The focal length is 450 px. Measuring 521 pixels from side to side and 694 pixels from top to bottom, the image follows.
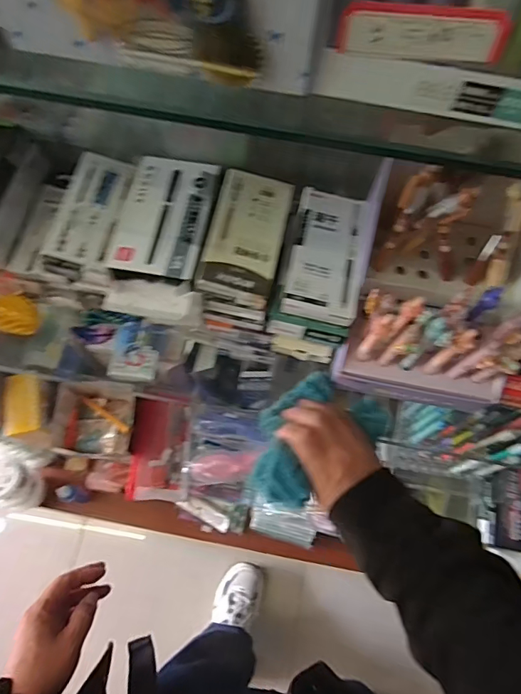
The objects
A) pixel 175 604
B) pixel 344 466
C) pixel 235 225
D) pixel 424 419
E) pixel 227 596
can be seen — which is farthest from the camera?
pixel 175 604

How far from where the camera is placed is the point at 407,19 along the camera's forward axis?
17.6 centimetres

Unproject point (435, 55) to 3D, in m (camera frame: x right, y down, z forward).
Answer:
(0.072, -0.120, 0.184)

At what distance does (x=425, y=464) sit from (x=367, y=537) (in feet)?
1.402

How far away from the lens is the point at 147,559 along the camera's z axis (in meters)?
1.283

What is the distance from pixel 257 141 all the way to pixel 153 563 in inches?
47.36

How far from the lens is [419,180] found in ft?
1.311

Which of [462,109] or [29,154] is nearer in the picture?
[462,109]

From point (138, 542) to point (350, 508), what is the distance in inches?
40.65

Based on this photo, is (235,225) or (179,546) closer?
(235,225)

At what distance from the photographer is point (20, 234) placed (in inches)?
19.49

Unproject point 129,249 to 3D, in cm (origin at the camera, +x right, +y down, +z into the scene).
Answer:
(-13.3, -9.9, 45.4)

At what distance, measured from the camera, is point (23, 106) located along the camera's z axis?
1.631ft

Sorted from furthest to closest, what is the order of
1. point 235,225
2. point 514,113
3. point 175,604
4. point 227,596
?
point 175,604 → point 227,596 → point 235,225 → point 514,113

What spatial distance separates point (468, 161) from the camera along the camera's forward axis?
0.409 meters

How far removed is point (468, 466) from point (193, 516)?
2.163 feet

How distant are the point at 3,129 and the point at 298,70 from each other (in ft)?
1.378

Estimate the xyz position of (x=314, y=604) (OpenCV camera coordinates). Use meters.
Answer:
(0.136, 0.654, 1.138)

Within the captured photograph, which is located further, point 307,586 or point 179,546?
point 179,546

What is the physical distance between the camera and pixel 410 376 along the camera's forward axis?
0.487 meters

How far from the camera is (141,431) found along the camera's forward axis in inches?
31.48

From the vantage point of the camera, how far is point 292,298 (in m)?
0.438

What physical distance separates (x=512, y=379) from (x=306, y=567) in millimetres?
874
